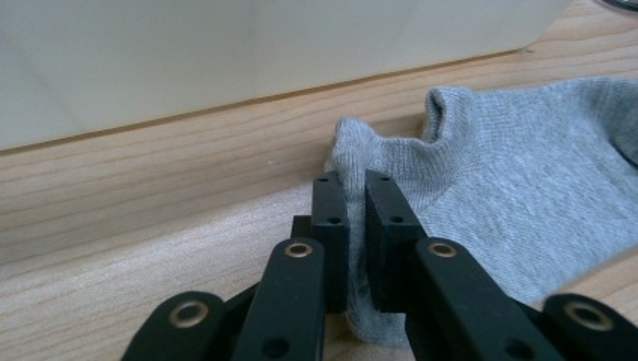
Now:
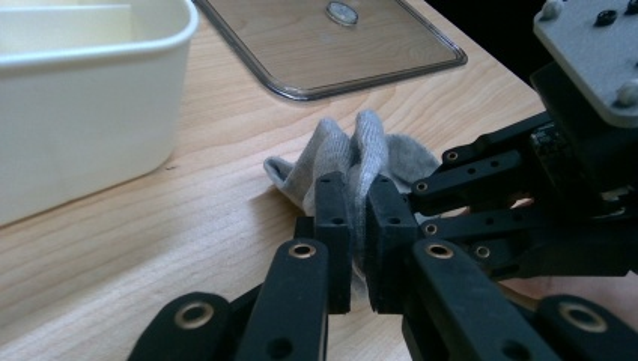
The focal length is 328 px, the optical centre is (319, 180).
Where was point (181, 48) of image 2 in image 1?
out of view
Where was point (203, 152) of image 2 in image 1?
[551, 44]
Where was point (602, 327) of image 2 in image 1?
on the gripper
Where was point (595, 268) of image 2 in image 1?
moved
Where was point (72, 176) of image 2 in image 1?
[499, 30]
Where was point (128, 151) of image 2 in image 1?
[540, 15]
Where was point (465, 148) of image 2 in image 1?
out of view
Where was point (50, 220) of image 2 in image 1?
[458, 70]
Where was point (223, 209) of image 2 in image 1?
hidden
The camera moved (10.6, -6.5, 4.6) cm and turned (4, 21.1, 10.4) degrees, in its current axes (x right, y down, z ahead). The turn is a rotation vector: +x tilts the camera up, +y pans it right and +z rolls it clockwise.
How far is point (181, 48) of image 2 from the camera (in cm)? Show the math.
Same point in image 1: out of view, so can't triangulate
Estimated depth ≈ 11.2 cm
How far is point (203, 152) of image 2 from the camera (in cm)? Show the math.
Same point in image 1: (551, 44)
Lens distortion: small
Corrected for the turn = (551, 44) rotated by (-4, -21.1, -10.4) degrees = (379, 65)
Shift in x = 379 − 203 = 176 px
Pixels from centre = 379 − 319 = 60 px
Depth = (focal length × move right − pixels from centre × move ahead) ÷ shift = (328 × 10.6 − 60 × 4.6) ÷ 176 = (3476.8 − 276) ÷ 176 = 3200.8 ÷ 176 = 18.2 cm
